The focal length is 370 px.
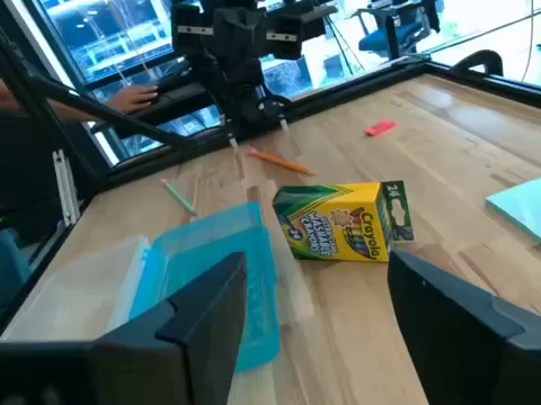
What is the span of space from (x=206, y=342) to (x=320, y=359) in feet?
0.739

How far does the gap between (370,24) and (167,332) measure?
12.407ft

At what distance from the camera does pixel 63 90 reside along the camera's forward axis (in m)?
0.670

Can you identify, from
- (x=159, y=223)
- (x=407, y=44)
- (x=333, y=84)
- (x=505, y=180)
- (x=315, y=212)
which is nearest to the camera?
(x=315, y=212)

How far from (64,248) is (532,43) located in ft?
13.073

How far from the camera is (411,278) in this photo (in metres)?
0.087

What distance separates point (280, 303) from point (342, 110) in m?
0.480

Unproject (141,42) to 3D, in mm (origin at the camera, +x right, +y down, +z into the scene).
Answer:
(-1040, -1300, 2999)

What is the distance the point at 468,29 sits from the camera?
11.394ft

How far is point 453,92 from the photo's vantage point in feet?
1.986

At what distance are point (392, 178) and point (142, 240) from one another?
1.009 ft

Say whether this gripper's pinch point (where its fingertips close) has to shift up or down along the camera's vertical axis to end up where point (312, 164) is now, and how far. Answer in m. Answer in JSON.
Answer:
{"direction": "up", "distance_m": 0.076}

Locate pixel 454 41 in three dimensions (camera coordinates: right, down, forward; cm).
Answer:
(182.9, -160.3, 351.2)

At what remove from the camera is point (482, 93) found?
1.842 ft

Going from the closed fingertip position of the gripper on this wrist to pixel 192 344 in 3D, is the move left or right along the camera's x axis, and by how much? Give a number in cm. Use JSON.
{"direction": "left", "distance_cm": 2.9}

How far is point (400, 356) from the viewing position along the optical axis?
0.819ft

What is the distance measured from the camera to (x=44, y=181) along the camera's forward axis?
0.826 meters

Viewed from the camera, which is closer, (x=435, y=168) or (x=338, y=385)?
(x=338, y=385)

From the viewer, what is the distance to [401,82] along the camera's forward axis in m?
0.732

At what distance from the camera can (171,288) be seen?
0.400 metres

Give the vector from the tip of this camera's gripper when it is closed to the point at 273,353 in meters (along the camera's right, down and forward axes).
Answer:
(-0.014, 0.095, 0.165)

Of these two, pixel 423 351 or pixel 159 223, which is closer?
pixel 423 351

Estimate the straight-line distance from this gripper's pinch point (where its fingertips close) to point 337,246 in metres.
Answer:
0.235

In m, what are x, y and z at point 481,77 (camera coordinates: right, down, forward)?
(0.355, -0.211, 0.592)

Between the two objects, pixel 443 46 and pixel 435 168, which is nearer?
pixel 435 168

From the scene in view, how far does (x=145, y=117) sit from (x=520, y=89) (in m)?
0.930

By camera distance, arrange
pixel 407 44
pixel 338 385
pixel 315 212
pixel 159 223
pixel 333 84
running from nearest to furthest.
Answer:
pixel 338 385
pixel 315 212
pixel 159 223
pixel 333 84
pixel 407 44
